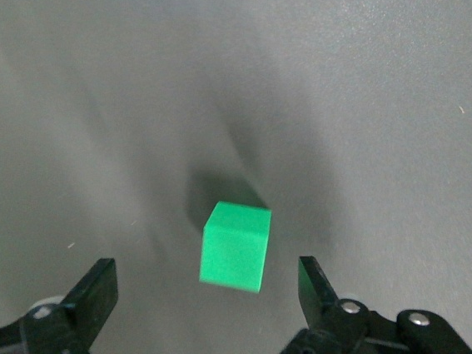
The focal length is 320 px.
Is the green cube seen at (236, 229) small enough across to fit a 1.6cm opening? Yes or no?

No.

